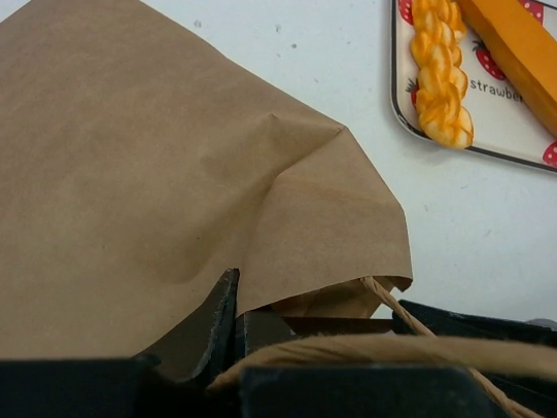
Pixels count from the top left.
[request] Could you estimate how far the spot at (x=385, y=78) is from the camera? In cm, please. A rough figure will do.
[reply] 47 centimeters
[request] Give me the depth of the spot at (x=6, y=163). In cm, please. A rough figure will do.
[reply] 30 centimeters
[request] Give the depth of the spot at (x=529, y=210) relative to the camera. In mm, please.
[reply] 487 millimeters
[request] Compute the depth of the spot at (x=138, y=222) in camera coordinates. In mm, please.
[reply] 300 millimeters
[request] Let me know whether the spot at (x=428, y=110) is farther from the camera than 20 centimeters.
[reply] Yes
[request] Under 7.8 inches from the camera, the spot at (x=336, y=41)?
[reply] No
